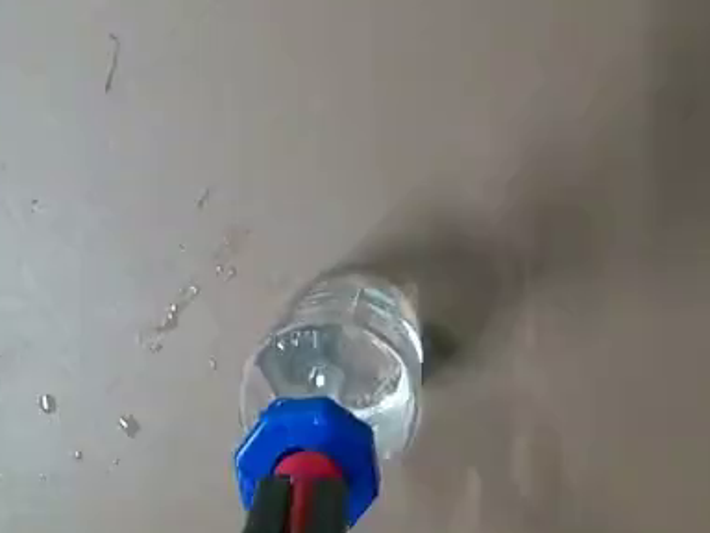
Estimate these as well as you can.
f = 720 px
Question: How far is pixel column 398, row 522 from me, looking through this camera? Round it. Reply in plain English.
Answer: Pixel column 398, row 522 is at a depth of 29 centimetres.

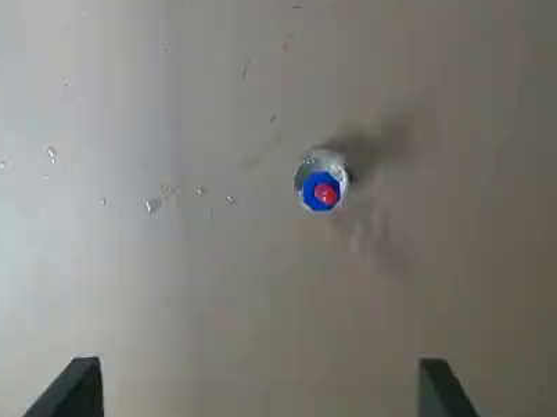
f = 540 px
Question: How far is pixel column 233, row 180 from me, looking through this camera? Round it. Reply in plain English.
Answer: Pixel column 233, row 180 is at a depth of 59 centimetres.

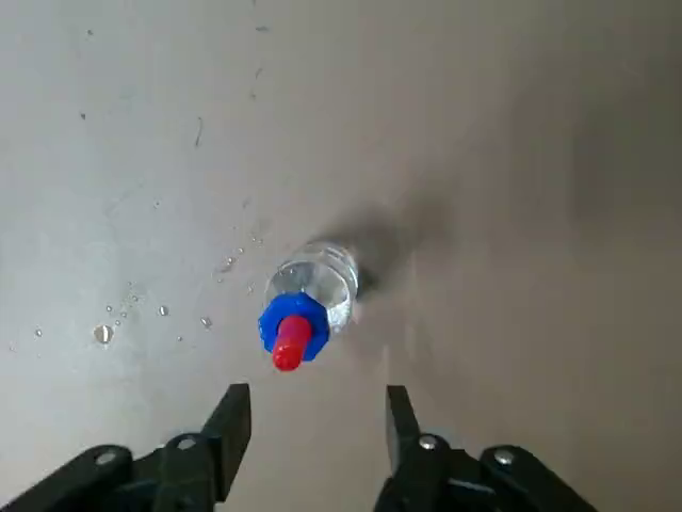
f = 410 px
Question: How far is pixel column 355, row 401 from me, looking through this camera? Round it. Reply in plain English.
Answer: Pixel column 355, row 401 is at a depth of 33 centimetres.

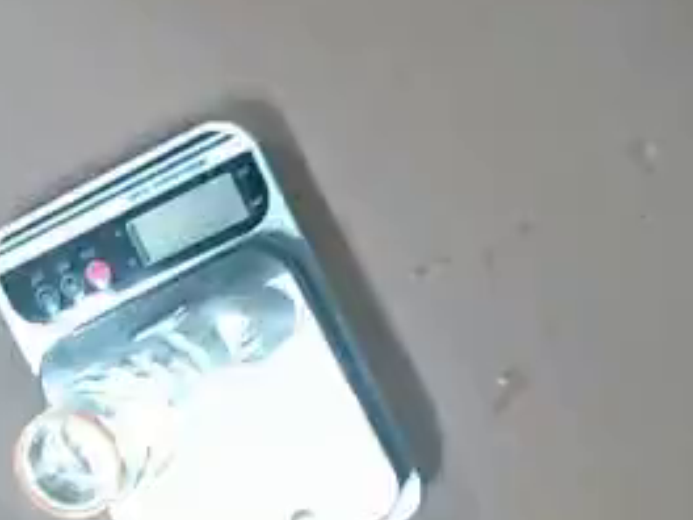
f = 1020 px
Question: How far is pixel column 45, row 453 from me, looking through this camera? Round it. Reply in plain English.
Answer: Pixel column 45, row 453 is at a depth of 37 centimetres.

